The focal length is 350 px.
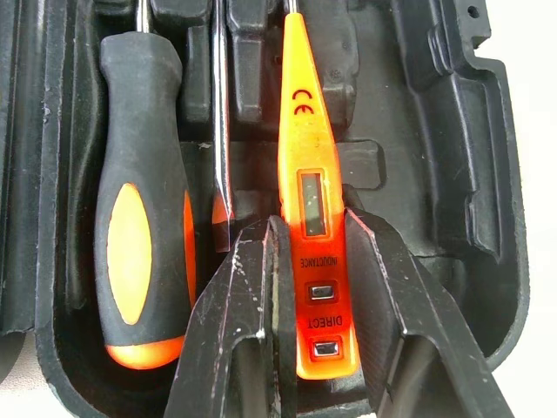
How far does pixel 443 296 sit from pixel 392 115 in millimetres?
87

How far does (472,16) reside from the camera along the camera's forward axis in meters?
0.12

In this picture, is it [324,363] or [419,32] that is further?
[419,32]

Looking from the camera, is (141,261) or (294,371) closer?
(294,371)

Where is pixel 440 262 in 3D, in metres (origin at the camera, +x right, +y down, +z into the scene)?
(0.058, 0.019, 0.124)

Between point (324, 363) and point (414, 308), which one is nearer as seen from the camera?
point (414, 308)

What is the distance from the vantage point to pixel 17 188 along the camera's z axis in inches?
3.14

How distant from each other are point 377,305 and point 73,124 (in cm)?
8.6

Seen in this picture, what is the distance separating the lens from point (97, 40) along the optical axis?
97 mm

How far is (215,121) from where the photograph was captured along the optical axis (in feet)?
0.33

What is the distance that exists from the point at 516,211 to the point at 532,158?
0.05 m

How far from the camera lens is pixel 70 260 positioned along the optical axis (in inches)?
3.28

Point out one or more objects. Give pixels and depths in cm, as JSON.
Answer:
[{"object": "slim orange tester screwdriver", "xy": [306, 186], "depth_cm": 9.2}]

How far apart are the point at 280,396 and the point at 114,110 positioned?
0.08 metres

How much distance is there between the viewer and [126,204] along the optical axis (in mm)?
83

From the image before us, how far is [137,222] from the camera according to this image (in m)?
0.08

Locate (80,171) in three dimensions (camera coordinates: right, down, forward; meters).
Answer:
(-0.051, -0.010, 0.087)

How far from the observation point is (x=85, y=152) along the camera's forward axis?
8.8 cm
